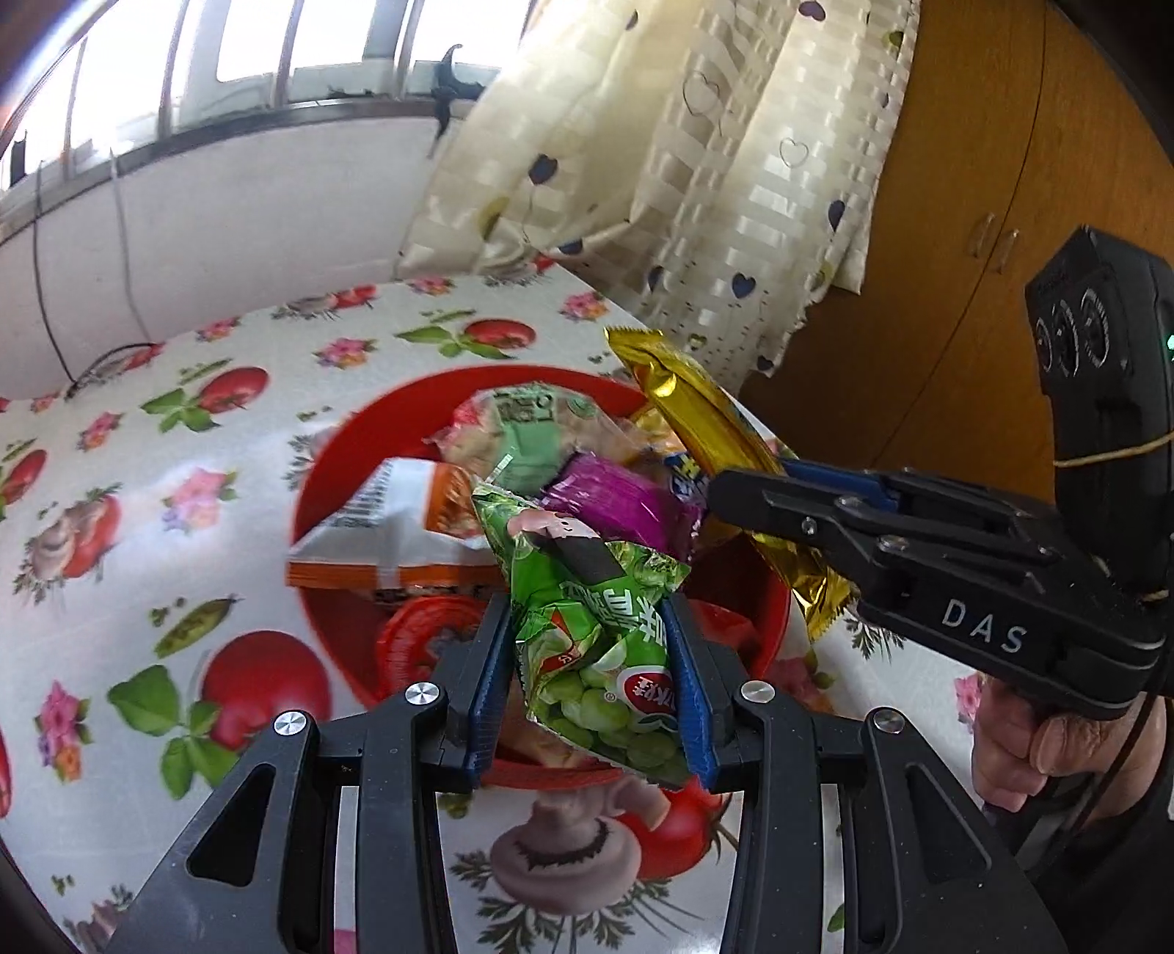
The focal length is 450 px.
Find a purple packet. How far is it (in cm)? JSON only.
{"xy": [621, 505], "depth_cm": 15.9}
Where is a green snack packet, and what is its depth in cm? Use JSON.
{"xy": [593, 650], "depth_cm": 9.6}
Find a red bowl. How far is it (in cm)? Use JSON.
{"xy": [397, 425], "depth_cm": 21.4}
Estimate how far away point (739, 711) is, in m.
0.075
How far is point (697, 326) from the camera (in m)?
0.767
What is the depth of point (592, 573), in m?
0.100
